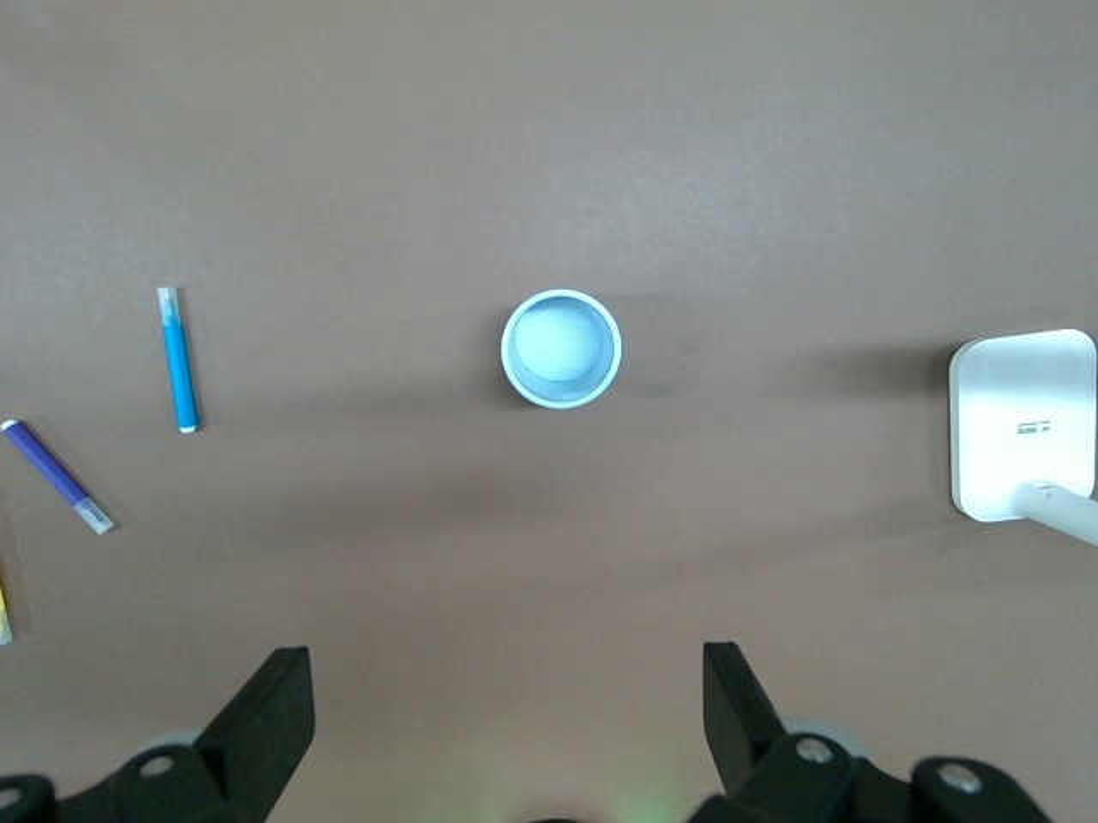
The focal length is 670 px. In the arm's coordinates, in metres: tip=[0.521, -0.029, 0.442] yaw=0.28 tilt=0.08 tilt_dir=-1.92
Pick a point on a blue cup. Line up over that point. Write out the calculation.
Blue cup: pixel (560, 347)
Going straight down, the gripper lands at: (555, 410)
Error right in the picture ~ 0.003 m
Error up in the picture ~ 0.042 m
Picture right, in the arm's axes = (cos(yaw), sin(yaw)) = (cos(0.28), sin(0.28)) = (0.961, 0.276)
Picture up, in the arm's axes = (-sin(yaw), cos(yaw)) = (-0.276, 0.961)
Move = error right * picture right + error up * picture up = 0.003 * (0.961, 0.276) + 0.042 * (-0.276, 0.961) = (-0.009, 0.041) m
New position = tip + move = (0.521, -0.029) + (-0.009, 0.041) = (0.512, 0.012) m
Distance to move = sqrt((-0.009)**2 + 0.041**2) = 0.042 m
Already lined up (within 0.02 m)? 0.042 >= 0.02, so no
